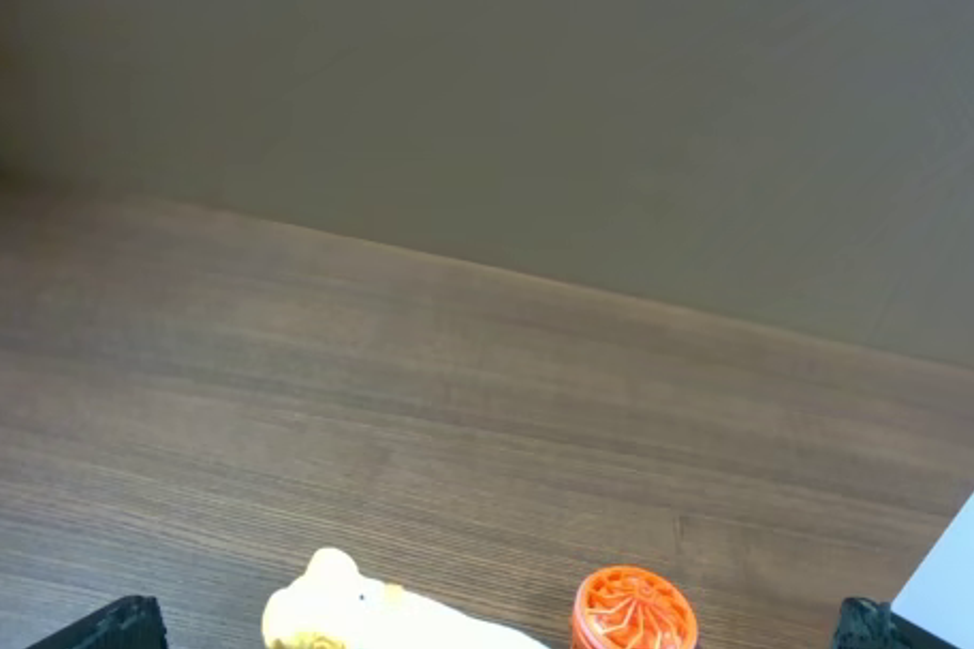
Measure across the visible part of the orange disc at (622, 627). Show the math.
Physical size ≈ 5.0 cm
Edge pixels: (573, 612), (692, 648)
Apparent size = √((692 − 573)² + (648 − 612)²) = 124 px
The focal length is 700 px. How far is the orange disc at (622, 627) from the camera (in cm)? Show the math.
Distance from the camera = focal length × physical size ÷ apparent size = 700 × 5.0 ÷ 124 = 28.2 cm
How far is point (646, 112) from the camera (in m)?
0.54
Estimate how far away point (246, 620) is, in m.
0.28
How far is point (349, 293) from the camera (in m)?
0.54
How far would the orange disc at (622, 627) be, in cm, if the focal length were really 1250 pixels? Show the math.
Distance from the camera = focal length × physical size ÷ apparent size = 1250 × 5.0 ÷ 124 = 50.4 cm
